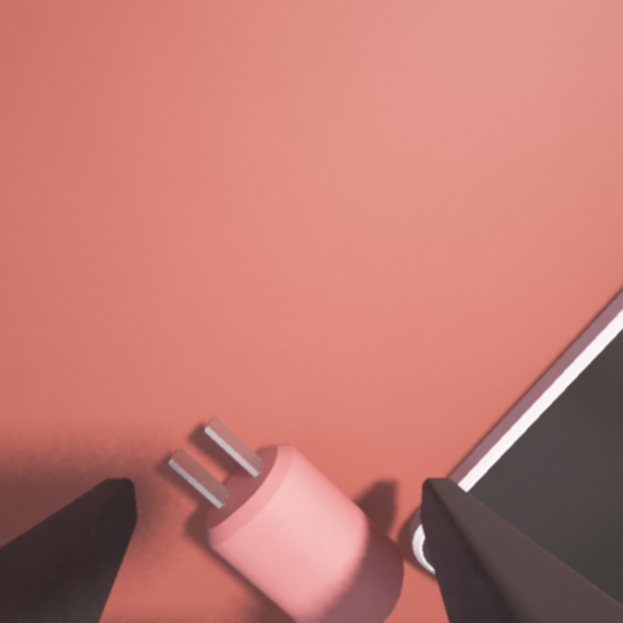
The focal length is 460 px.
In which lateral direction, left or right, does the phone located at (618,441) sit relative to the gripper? Right
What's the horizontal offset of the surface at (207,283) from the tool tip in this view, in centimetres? Left by 1.8 cm
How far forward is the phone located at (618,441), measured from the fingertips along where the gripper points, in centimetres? 0.7 cm
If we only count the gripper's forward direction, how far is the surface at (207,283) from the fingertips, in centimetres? 1.9 cm
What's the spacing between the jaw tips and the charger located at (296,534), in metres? 0.010 m
